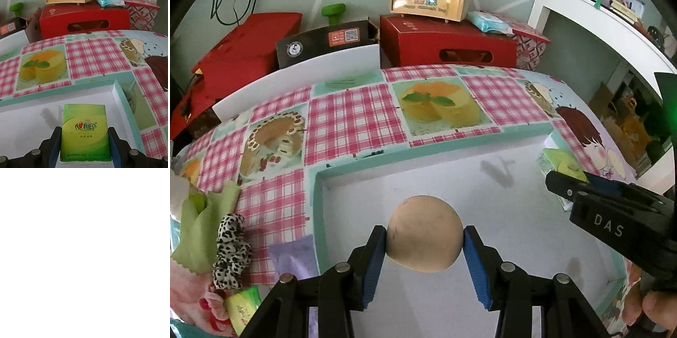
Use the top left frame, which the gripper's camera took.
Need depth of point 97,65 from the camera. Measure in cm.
23.8 cm
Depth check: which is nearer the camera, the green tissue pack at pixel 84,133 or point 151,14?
The green tissue pack at pixel 84,133
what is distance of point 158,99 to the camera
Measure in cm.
18.3 cm
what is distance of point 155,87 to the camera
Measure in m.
0.199 m
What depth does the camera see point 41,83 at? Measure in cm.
22.0 cm
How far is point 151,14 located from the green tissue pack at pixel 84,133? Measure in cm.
59.5 cm
